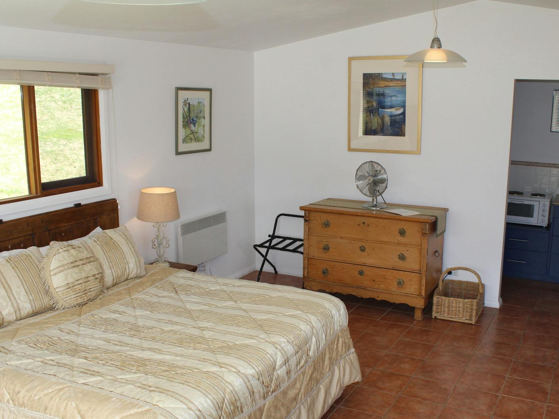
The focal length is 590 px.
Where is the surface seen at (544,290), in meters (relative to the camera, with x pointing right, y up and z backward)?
(2.63, -0.80, -5.80)

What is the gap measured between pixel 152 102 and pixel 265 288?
6.34 ft

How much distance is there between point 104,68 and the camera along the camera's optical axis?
4.13 metres

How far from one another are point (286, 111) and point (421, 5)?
1.71 meters

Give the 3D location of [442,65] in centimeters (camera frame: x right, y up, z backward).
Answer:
(144, 128, -521)

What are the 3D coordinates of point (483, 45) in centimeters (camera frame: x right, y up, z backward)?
(175, 141, -506)

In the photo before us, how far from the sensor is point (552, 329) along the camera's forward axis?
15.9ft

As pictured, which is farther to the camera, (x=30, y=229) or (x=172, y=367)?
(x=30, y=229)

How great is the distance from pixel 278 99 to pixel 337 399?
3296mm

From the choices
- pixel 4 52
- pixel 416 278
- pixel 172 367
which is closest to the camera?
pixel 172 367

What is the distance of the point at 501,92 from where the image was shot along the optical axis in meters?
5.06

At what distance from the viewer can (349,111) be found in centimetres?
567

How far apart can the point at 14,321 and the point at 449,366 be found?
2882mm

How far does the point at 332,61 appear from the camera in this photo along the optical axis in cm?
569

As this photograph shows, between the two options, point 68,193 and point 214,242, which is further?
point 214,242

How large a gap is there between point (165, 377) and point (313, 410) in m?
1.05

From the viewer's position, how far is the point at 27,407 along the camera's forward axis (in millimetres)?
2468

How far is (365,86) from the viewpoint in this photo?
556 centimetres

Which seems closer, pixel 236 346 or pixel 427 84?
pixel 236 346

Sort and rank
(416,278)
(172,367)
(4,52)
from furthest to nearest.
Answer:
(416,278)
(4,52)
(172,367)

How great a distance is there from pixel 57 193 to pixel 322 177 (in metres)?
2.75

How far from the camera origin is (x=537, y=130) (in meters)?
6.31

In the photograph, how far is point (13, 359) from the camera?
274 centimetres
